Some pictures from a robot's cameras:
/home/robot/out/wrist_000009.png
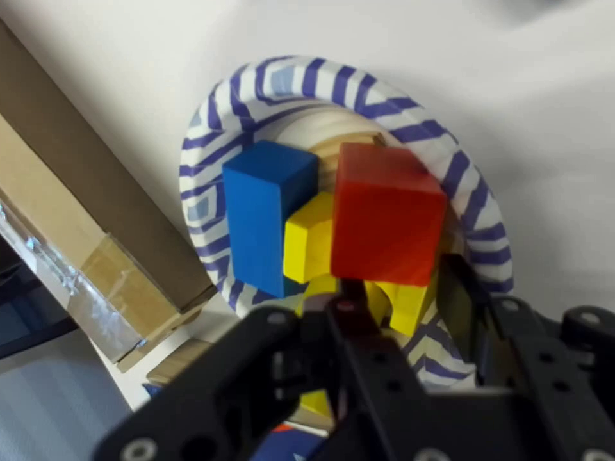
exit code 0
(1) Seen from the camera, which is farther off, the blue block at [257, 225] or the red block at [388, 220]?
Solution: blue block
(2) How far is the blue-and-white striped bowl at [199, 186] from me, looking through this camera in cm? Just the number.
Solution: 20.3
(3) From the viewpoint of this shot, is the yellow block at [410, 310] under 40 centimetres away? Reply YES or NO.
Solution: YES
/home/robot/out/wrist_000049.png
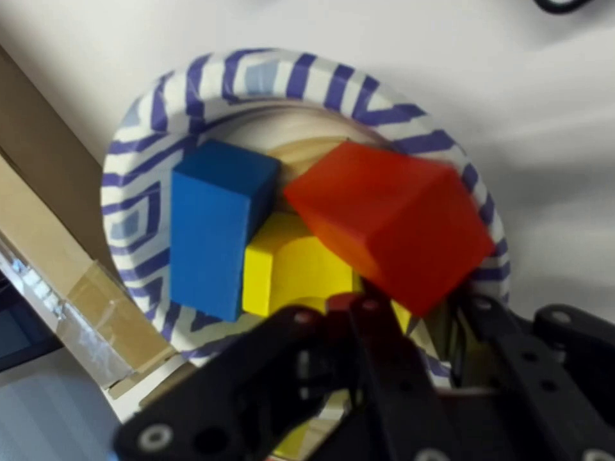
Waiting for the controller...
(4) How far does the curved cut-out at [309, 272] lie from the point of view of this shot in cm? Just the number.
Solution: 15.2
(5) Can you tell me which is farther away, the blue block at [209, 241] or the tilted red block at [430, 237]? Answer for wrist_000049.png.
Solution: blue block
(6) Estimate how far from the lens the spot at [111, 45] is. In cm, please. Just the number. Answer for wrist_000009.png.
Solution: 25.4
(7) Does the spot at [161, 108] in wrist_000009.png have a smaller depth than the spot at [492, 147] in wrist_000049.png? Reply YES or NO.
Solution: NO
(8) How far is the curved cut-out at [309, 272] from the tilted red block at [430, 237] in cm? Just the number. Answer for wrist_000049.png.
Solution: 4.9
